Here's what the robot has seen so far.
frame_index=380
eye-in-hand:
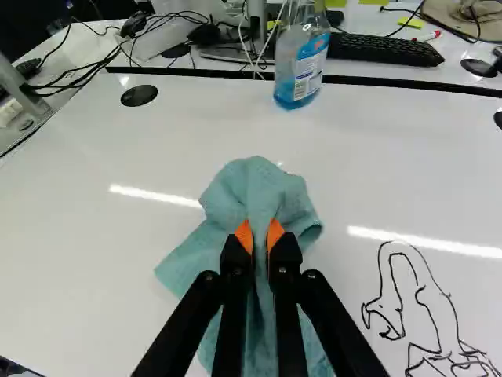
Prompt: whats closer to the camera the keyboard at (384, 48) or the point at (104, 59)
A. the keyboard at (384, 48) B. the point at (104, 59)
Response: A

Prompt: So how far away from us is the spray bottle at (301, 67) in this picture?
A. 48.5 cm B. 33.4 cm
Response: B

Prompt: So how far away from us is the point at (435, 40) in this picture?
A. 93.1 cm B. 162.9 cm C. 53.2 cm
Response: C

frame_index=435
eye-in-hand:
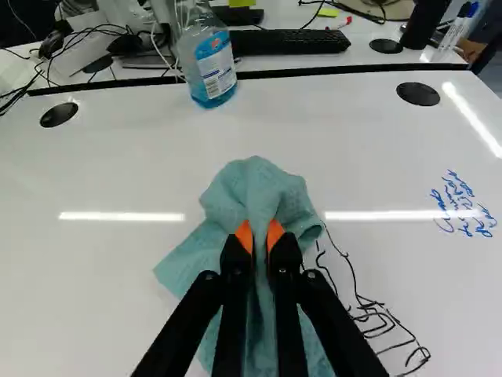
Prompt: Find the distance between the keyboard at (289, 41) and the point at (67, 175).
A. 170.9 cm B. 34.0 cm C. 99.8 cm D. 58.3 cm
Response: D

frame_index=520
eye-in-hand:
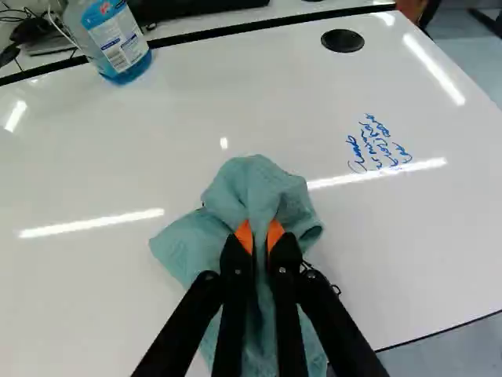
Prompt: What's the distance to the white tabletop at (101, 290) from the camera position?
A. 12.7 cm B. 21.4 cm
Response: B

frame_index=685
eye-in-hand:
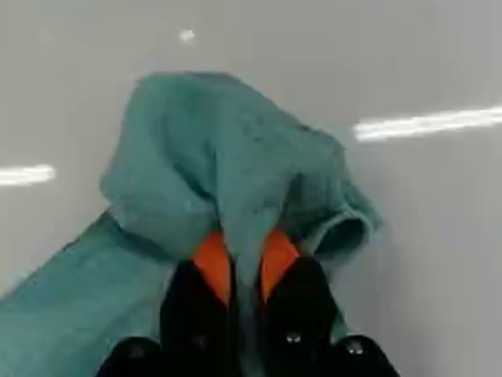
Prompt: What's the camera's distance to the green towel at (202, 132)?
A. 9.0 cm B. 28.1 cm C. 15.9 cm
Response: C

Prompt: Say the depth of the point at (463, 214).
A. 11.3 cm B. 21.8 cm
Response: B

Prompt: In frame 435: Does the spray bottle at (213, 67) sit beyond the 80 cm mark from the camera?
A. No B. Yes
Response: A

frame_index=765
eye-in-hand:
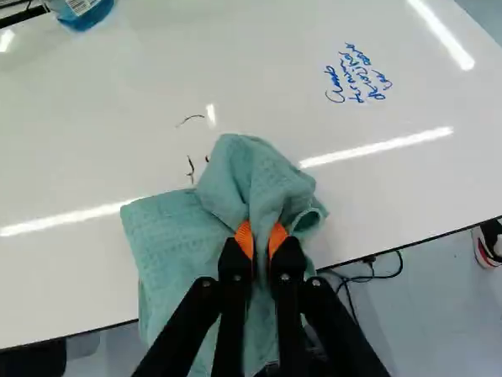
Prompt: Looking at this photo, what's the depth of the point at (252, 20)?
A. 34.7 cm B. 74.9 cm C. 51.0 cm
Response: A

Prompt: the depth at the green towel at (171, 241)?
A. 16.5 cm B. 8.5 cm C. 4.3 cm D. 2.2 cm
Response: A

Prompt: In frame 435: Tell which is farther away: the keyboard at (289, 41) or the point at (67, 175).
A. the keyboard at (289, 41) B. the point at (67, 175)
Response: A

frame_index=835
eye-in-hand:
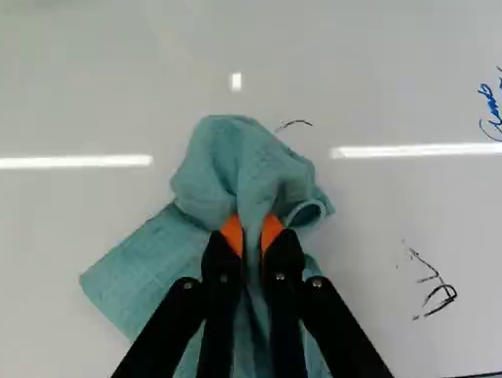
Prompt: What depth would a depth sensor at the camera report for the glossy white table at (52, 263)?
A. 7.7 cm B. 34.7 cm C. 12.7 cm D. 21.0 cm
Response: D

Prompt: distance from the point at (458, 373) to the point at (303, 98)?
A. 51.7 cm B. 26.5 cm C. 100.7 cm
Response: B

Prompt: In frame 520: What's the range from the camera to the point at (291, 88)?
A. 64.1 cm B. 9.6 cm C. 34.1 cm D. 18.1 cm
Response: C

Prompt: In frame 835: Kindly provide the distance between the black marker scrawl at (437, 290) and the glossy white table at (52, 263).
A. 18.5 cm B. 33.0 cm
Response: B

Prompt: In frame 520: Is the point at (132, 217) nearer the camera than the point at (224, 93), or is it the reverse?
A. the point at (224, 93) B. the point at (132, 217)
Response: B

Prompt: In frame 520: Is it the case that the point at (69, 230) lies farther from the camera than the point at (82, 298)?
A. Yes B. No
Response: A

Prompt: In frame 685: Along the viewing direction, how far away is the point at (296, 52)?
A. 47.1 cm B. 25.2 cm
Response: B

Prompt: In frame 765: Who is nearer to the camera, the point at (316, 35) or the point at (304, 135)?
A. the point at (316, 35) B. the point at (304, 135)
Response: B

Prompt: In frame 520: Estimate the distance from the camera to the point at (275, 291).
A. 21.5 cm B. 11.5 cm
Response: B

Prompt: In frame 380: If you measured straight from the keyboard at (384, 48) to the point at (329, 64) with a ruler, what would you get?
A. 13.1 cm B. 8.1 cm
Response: A

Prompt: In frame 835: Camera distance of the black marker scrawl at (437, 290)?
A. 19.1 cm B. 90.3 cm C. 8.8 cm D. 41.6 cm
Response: A

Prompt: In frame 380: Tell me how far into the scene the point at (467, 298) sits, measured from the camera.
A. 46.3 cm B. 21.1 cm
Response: B

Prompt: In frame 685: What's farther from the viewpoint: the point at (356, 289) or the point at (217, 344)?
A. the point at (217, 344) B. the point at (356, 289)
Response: B

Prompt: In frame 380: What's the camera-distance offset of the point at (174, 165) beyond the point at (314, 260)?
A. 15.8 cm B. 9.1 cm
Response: B

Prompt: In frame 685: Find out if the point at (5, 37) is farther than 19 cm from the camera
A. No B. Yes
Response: B

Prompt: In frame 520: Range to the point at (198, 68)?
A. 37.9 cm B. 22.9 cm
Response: A

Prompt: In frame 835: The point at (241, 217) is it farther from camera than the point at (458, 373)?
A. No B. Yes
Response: A

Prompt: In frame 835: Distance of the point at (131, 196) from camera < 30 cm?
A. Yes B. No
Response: A

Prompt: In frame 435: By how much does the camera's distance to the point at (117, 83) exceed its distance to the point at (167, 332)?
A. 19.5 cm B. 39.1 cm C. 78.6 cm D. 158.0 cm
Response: B

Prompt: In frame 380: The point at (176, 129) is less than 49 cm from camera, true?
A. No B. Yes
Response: B

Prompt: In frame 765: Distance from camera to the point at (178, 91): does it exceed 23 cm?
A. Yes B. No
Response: A

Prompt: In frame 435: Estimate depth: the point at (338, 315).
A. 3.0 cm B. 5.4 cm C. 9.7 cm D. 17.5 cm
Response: C

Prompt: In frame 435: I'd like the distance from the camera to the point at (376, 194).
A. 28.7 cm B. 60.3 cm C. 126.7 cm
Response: A

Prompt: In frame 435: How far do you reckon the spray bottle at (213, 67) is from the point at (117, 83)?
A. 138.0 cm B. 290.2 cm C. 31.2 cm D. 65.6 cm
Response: C

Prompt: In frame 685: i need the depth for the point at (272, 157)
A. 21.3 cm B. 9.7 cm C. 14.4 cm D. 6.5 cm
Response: C

